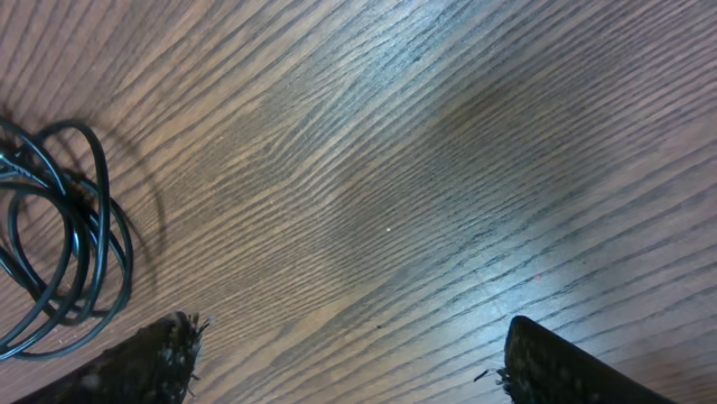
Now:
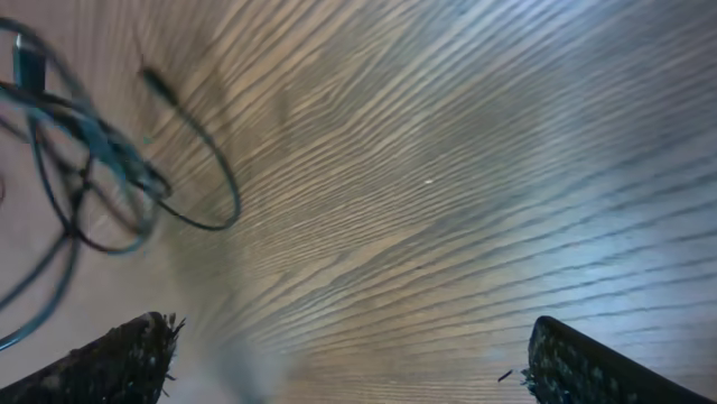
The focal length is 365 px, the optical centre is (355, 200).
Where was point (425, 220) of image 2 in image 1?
[384, 272]
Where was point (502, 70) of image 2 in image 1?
[458, 112]
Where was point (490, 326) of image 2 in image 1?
[460, 379]
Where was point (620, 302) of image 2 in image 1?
[583, 329]
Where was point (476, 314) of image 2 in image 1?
[445, 369]
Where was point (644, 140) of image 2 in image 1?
[588, 171]
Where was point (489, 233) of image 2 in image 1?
[453, 278]
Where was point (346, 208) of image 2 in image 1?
[292, 270]
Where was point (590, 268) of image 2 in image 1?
[554, 299]
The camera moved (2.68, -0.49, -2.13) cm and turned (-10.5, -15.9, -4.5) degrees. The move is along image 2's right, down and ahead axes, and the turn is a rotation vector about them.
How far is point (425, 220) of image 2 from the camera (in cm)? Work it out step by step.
Same point in image 1: (384, 272)
Lens distortion: small
With the camera's turn undone = (384, 272) rotated by (10.5, 15.9, 4.5) degrees = (486, 212)
Disparity in x = 486 - 425 = 61 px
Pixels from centre = 486 - 355 = 131 px
Depth = (focal length * move right - pixels from centre * move ahead) / disparity = (365 * 2.68 - 131 * (-2.13)) / 61 = (978.2 - (-279.03)) / 61 = 1257.23 / 61 = 20.6 cm
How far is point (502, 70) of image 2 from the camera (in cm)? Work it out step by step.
Same point in image 1: (458, 112)
Lens distortion: small
With the camera's turn undone = (458, 112) rotated by (10.5, 15.9, 4.5) degrees = (604, 33)
Disparity in x = 604 - 502 = 102 px
Pixels from centre = 604 - 355 = 249 px
Depth = (focal length * move right - pixels from centre * move ahead) / disparity = (365 * 2.68 - 249 * (-2.13)) / 102 = (978.2 - (-530.37)) / 102 = 1508.57 / 102 = 14.8 cm
